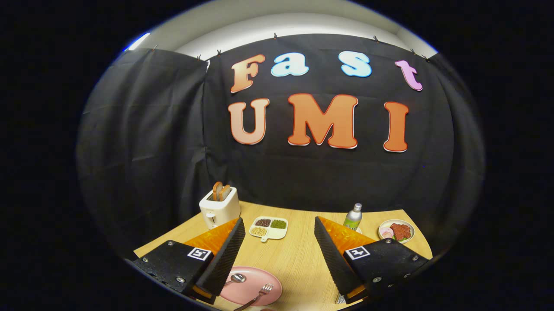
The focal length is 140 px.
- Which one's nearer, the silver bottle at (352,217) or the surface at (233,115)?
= silver bottle at (352,217)
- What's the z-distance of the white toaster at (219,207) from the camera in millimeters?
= 462
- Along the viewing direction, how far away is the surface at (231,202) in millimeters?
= 533
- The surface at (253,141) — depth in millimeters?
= 825
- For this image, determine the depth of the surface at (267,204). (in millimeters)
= 906
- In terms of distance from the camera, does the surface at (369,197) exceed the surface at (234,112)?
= nope
